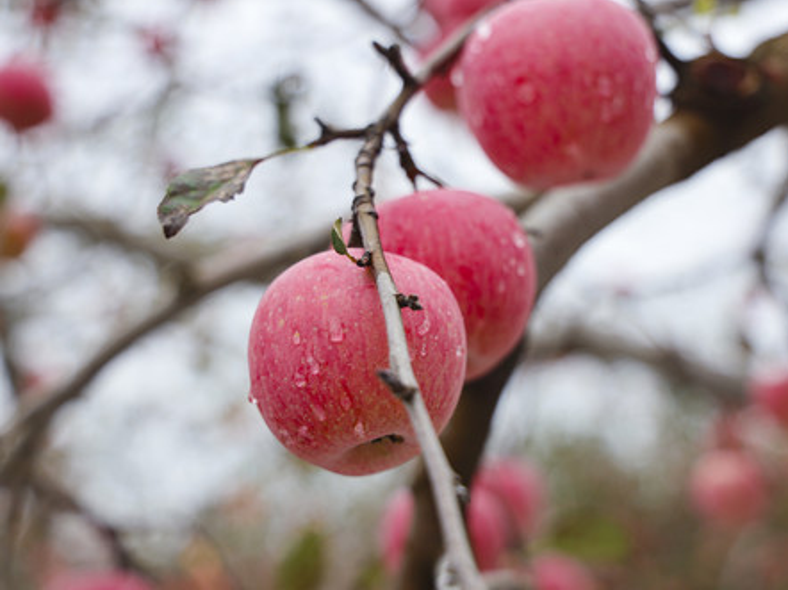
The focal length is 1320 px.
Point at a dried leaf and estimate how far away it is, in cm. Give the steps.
Position in the image: (202, 191)
Edges: (157, 218), (262, 159)
Size in pixels = √((262 − 157)² + (218 − 159)²) = 120 px
Actual size ≈ 4.6 cm
Distance = focal length × actual size / size in pixels = 1320 × 4.6 / 120 = 50.6 cm
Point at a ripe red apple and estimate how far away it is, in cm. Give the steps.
Position in the image: (348, 359)
Edges: (275, 434), (441, 278)
Size in pixels = √((441 − 275)² + (434 − 278)²) = 228 px
Actual size ≈ 8.1 cm
Distance = focal length × actual size / size in pixels = 1320 × 8.1 / 228 = 46.9 cm
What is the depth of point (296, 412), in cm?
46.8
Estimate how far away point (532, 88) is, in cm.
58.8
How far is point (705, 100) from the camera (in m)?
0.71
